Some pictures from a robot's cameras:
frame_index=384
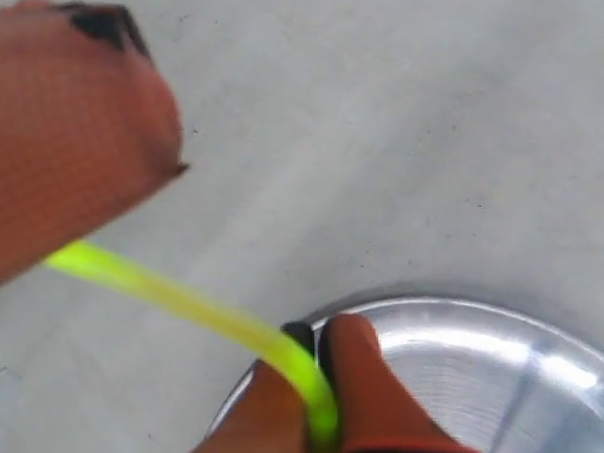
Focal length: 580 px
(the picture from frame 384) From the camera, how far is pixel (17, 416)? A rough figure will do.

0.36 m

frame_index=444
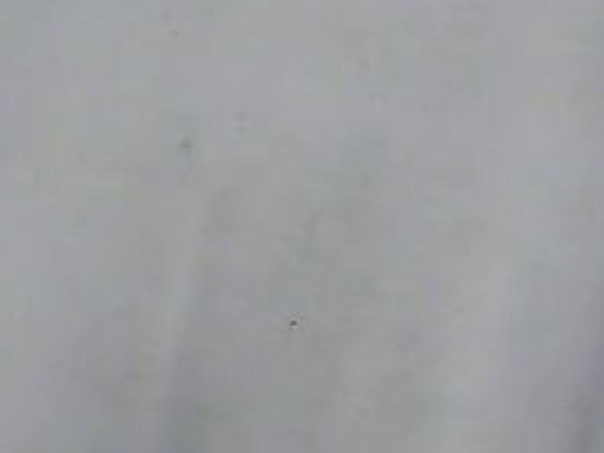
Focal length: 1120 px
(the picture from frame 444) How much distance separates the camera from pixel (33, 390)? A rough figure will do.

0.45 m

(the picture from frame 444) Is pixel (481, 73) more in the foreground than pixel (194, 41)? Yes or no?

yes

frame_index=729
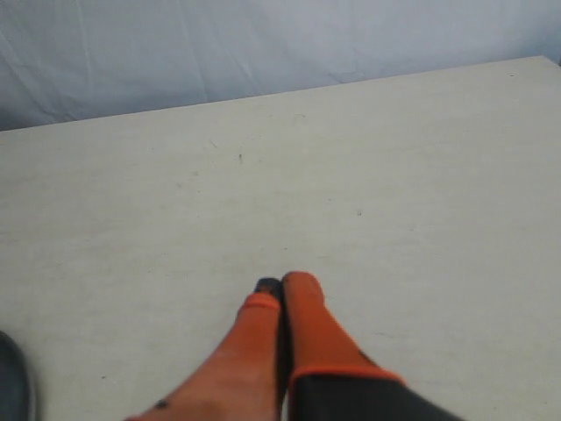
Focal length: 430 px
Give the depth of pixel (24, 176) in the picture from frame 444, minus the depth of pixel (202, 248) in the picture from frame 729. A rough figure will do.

0.07 m

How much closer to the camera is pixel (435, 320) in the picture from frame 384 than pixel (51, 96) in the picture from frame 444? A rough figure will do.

0.17 m

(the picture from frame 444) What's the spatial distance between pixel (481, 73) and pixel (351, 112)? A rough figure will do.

0.05 m

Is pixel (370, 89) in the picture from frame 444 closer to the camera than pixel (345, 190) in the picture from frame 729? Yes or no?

yes

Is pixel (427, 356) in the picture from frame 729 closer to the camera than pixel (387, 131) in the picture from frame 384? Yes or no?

yes

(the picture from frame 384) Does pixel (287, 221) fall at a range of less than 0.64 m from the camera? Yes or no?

yes

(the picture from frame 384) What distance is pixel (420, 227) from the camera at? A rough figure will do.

0.31 m

